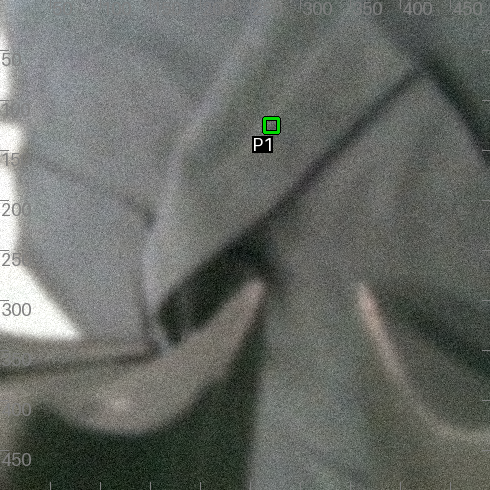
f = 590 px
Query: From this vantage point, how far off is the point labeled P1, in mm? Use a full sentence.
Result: The point labeled P1 has a depth from the camera of 166 millimeters.
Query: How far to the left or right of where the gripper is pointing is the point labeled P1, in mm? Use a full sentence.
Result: In the left-right direction, the point labeled P1 is displaced from the claw by 11 millimeters to the left.
